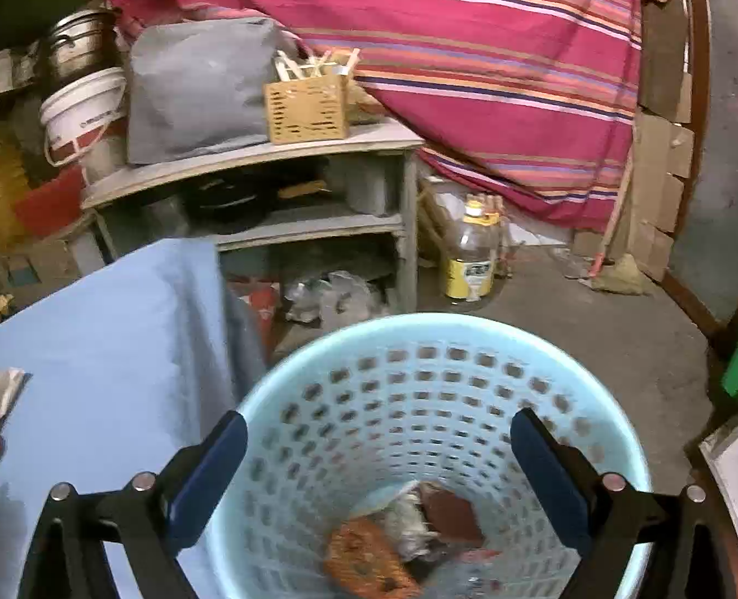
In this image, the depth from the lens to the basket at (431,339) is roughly 25.3cm.
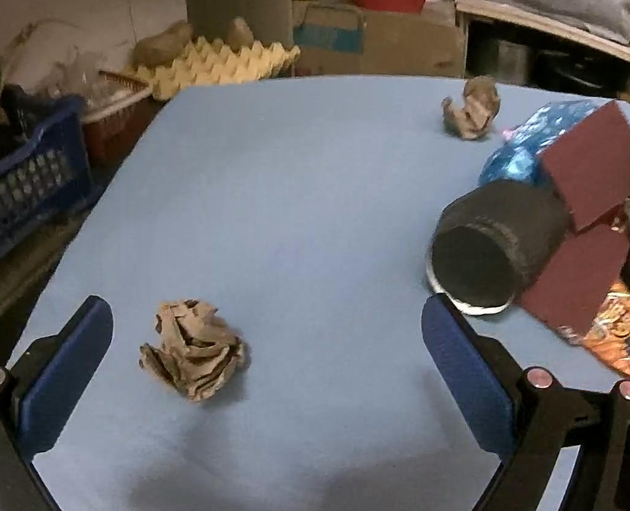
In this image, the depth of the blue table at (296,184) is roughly 28.9cm.
